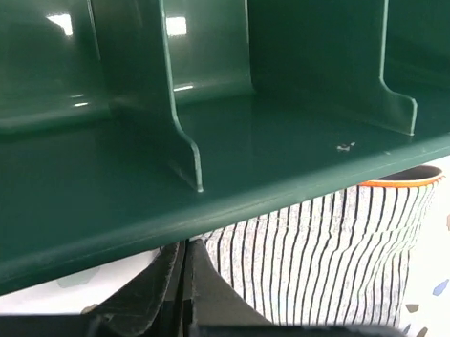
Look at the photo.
[request] gripper to the striped cloth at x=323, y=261: go left or go right? Tell me briefly.
[reply] The striped cloth? right.
[request] How far to go forward till I'm level with the striped cloth? Tell me briefly.
[reply] About 1.8 centimetres, forward only.
